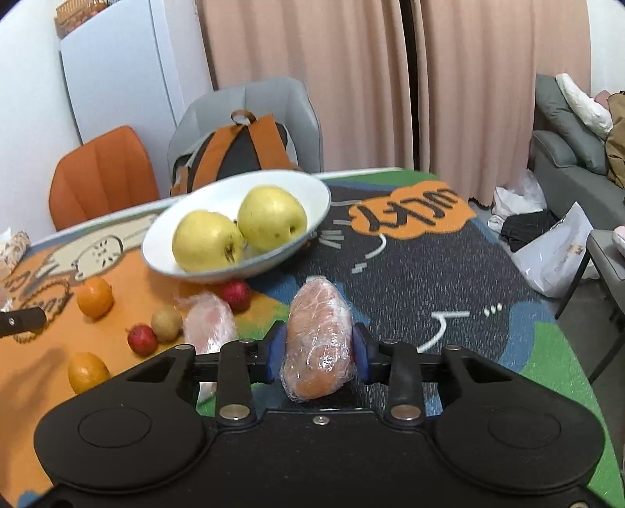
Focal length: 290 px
Question: What's the z-distance of the point at 315,201 from the camera? I need it in centimeters.
Answer: 29.7 centimeters

Question: need distance the point at 315,201 to the point at 515,182
I need it in centimeters.
Answer: 182.0 centimeters

Question: Range to the point at 316,43? I need it in centimeters.
Answer: 110.6 centimeters

Question: I need to know if the point at 383,318 is closer than 8 centimeters to the camera.
Answer: no

Question: Which is nearer to us in this shot, the point at 138,410 or the point at 515,182?
Answer: the point at 138,410

